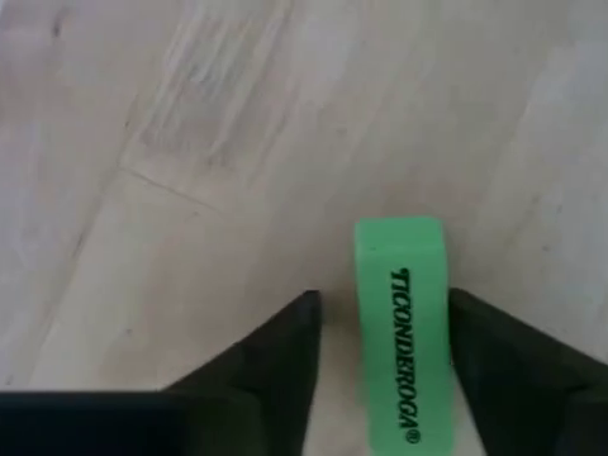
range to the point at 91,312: 10cm
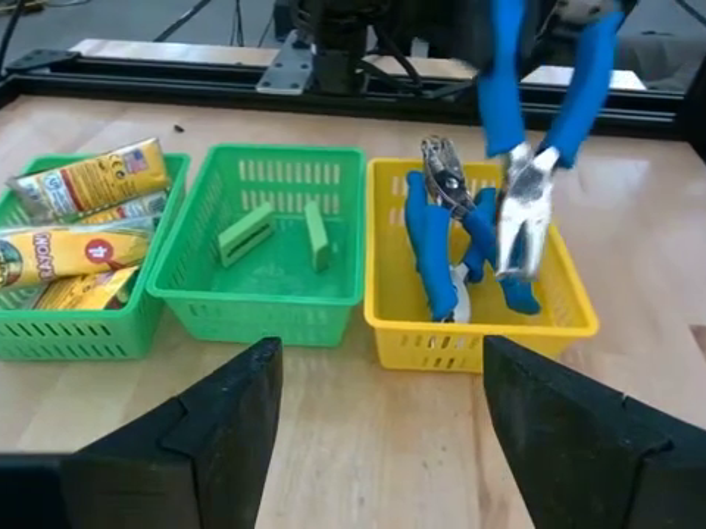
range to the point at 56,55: 56cm
